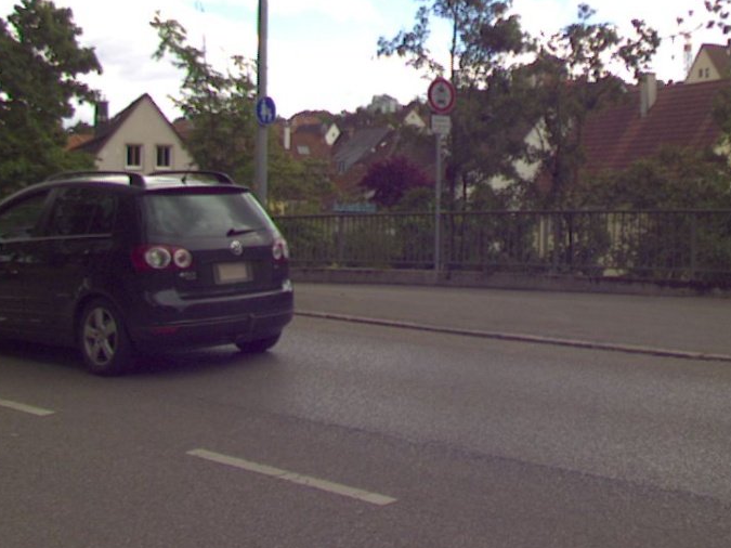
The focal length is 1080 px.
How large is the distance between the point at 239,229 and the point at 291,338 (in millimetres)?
853

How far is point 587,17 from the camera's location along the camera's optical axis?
66.5 feet

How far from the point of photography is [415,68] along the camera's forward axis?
73.2ft

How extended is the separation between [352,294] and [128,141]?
2144 inches

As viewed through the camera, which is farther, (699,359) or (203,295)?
(699,359)

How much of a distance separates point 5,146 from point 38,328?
2291cm

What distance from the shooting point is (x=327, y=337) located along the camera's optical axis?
8.00 metres

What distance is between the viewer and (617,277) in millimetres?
16097

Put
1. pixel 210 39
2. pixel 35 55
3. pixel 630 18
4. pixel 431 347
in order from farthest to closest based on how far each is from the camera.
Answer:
1. pixel 35 55
2. pixel 210 39
3. pixel 630 18
4. pixel 431 347

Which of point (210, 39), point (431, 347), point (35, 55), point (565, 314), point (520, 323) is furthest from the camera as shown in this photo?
point (35, 55)

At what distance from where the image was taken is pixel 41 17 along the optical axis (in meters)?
30.8

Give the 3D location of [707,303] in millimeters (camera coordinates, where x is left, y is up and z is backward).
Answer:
(-4482, -378, -13906)

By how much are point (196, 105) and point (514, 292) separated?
484 inches

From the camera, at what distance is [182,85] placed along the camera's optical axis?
1044 inches

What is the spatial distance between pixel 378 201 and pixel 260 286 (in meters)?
52.2

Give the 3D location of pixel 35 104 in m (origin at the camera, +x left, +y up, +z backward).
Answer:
(9.34, 4.72, -31.21)

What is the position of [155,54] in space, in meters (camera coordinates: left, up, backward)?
(5.27, 5.41, -27.44)

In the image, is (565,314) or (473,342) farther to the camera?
(565,314)

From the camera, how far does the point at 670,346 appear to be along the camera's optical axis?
30.5ft

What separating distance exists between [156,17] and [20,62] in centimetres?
536

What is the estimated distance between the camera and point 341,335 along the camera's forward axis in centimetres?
808

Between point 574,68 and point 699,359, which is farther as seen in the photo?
point 574,68

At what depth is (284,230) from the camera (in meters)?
7.93
